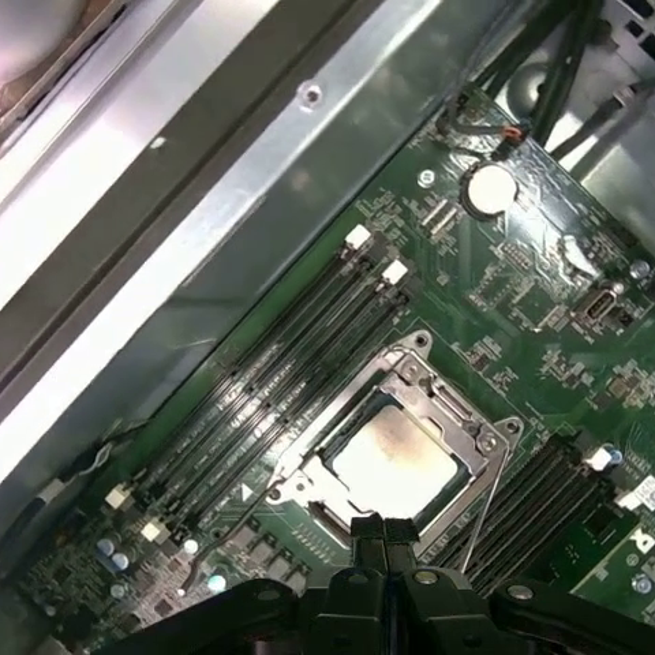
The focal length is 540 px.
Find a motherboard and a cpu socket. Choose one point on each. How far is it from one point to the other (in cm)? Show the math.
Motherboard: pixel (475, 337), depth: about 23.9 cm
Cpu socket: pixel (399, 446), depth: about 23.3 cm
Gap in the image plane: about 5.8 cm
Depth gap = 23.9 - 23.3 = 0.6 cm
Total distance = sqrt(gap in the image plane^2 + depth gap^2) = sqrt(5.8^2 + 0.6^2) = 5.8 cm
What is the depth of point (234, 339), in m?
0.24
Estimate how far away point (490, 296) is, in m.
0.24
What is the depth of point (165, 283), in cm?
8.9
